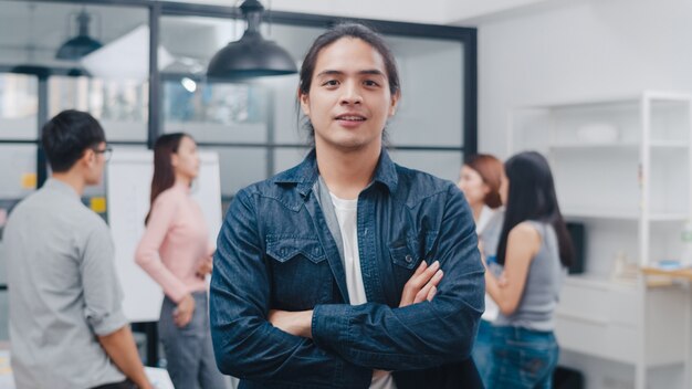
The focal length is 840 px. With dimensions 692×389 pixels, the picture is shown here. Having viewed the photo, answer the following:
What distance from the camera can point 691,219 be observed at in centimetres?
434

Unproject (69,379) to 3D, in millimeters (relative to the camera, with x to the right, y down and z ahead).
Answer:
(-723, 483, 2182)

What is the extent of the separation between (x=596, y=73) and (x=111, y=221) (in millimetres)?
2890

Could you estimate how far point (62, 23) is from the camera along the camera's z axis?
15.2 feet

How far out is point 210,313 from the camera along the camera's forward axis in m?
1.53

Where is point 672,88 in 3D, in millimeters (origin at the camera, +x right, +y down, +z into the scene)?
(1743, -563, 4461)

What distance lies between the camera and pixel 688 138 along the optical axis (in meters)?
4.38

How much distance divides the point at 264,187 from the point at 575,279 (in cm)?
352

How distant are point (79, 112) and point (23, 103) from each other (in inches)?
95.0

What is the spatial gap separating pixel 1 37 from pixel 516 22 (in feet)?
10.4

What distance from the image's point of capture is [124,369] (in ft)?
7.42

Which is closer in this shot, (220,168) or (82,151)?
(82,151)

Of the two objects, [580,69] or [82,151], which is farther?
[580,69]

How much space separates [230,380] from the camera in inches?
170

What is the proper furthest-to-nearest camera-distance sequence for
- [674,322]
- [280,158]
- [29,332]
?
1. [280,158]
2. [674,322]
3. [29,332]

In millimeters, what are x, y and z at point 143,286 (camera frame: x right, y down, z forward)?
(-1056, 480, 4352)

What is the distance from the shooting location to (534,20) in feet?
17.6

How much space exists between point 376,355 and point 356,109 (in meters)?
0.42

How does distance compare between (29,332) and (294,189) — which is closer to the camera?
(294,189)

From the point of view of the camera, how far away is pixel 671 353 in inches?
171

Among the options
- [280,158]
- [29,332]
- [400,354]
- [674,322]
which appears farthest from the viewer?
[280,158]

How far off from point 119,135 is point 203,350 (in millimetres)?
1774

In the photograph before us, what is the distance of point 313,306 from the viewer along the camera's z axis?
1.44m
